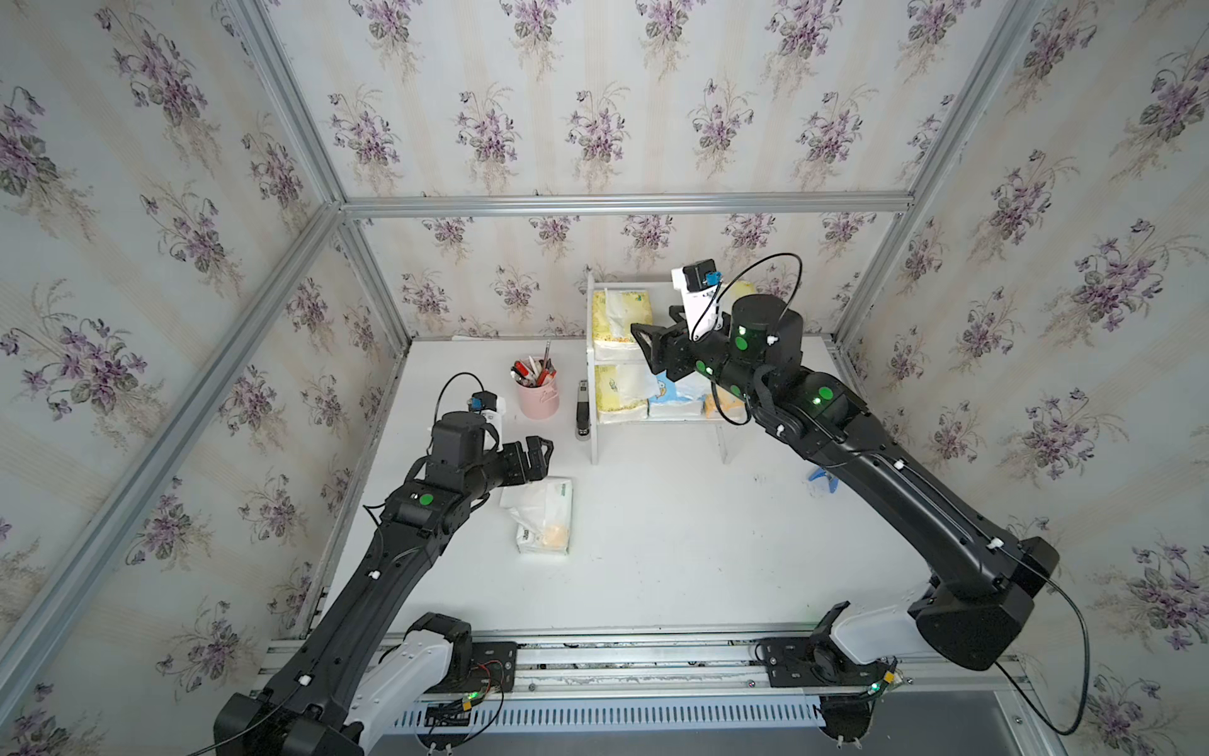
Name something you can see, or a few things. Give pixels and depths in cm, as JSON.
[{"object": "white tissue pack", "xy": [540, 509], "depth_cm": 87.1}, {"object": "pink pen cup", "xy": [537, 402], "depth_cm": 100.9}, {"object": "pens in cup", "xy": [531, 373], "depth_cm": 102.2}, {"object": "aluminium base rail", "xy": [584, 682], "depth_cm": 73.4}]
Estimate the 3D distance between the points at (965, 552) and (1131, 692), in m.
0.493
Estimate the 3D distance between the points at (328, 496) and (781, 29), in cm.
120.2
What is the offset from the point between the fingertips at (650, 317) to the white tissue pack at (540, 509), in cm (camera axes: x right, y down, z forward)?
-18.8, 33.2, 21.9
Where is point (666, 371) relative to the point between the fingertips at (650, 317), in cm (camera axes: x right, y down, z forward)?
1.4, 7.7, -6.7
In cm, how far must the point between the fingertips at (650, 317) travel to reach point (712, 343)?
12.6
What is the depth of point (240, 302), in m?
0.726
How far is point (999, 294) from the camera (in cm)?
79.8
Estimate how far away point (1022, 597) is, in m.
0.386
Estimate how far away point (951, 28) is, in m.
0.761
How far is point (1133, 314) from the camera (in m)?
0.601
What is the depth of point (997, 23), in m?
0.756
